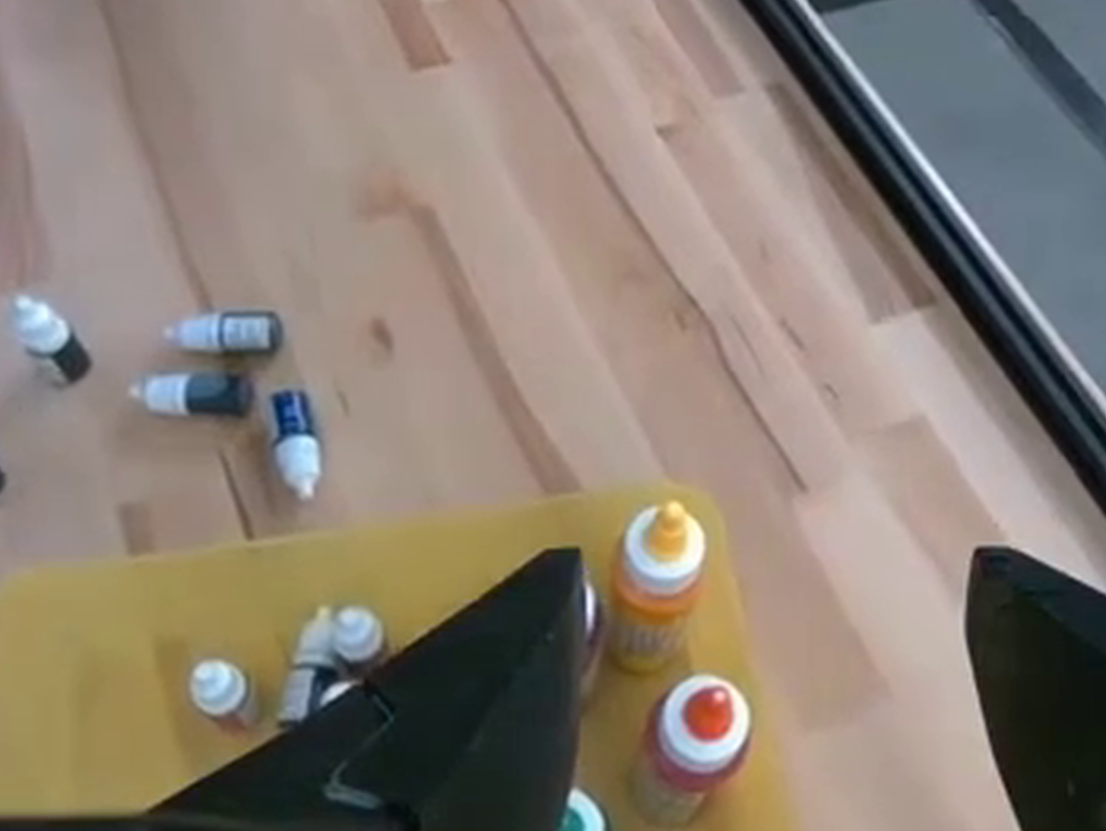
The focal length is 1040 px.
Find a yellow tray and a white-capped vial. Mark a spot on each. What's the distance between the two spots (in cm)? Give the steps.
Yellow tray: at (90, 740), depth ~ 38.5 cm
White-capped vial: at (223, 334), depth ~ 45.9 cm
Gap across the image ~ 16.0 cm
Depth gap = 45.9 - 38.5 = 7.4 cm
Straight-line distance = sqrt(gap across the image**2 + depth gap**2) = sqrt(16.0**2 + 7.4**2) = 17.6 cm
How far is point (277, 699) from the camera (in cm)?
39.9
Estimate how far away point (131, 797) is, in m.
0.377
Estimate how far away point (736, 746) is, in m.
0.321
